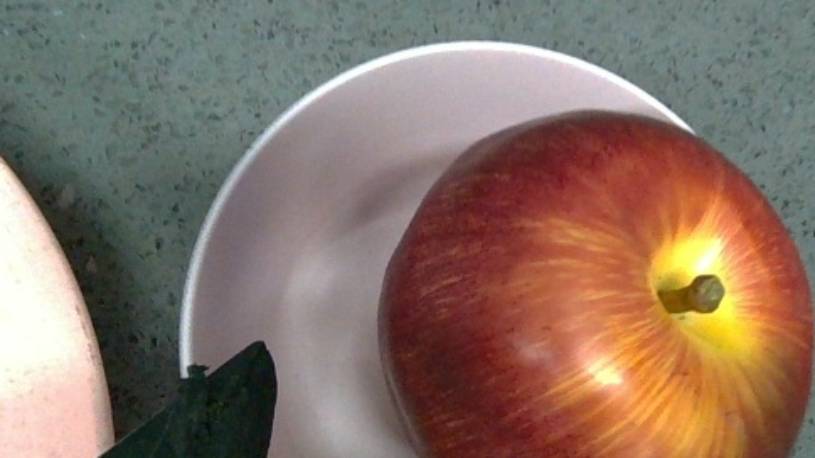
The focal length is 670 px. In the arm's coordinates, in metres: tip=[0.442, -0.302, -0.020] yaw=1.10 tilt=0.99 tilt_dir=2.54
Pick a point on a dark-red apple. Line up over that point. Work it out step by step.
Dark-red apple: at (598, 330)
Spot straight below the gripper: (555, 371)
Gap right in the image: about 0.004 m
Gap up in the image: about 0.004 m
Image right, in the arm's axes = (cos(yaw), sin(yaw)) = (cos(1.10), sin(1.10)) = (0.454, 0.891)
Image up, in the arm's axes = (-sin(yaw), cos(yaw)) = (-0.891, 0.454)
Move = gap right * image right + gap up * image up = 0.004 * (0.454, 0.891) + 0.004 * (-0.891, 0.454) = (-0.002, 0.005) m
Goal = tip + move = (0.442, -0.302) + (-0.002, 0.005) = (0.440, -0.297) m
Distance to move = sqrt((-0.002)^2 + 0.005^2) = 0.005 m
Already lined up (within 0.02 m)? 0.005 < 0.02, so yes
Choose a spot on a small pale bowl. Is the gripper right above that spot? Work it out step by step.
Small pale bowl: at (295, 258)
Spot straight below the gripper: (555, 371)
Gap right in the image: about -0.045 m
Gap up in the image: about 0.035 m
Image right, in the arm's axes = (cos(yaw), sin(yaw)) = (cos(1.10), sin(1.10)) = (0.454, 0.891)
Image up, in the arm's axes = (-sin(yaw), cos(yaw)) = (-0.891, 0.454)
Move = gap right * image right + gap up * image up = -0.045 * (0.454, 0.891) + 0.035 * (-0.891, 0.454) = (-0.052, -0.024) m
Goal = tip + move = (0.442, -0.302) + (-0.052, -0.024) = (0.390, -0.326) m
Distance to move = sqrt((-0.052)^2 + (-0.024)^2) = 0.057 m
Lined up (within 0.02 m)? 0.057 >= 0.02, so no
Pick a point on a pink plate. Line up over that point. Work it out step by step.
Pink plate: at (9, 374)
Spot straight below the gripper: (555, 371)
Gap right in the image: about -0.096 m
Gap up in the image: about 0.005 m
Image right, in the arm's axes = (cos(yaw), sin(yaw)) = (cos(1.10), sin(1.10)) = (0.454, 0.891)
Image up, in the arm's axes = (-sin(yaw), cos(yaw)) = (-0.891, 0.454)
Move = gap right * image right + gap up * image up = -0.096 * (0.454, 0.891) + 0.005 * (-0.891, 0.454) = (-0.048, -0.083) m
Goal = tip + move = (0.442, -0.302) + (-0.048, -0.083) = (0.394, -0.385) m
Distance to move = sqrt((-0.048)^2 + (-0.083)^2) = 0.096 m
Already lined up (within 0.02 m)? 0.096 >= 0.02, so no
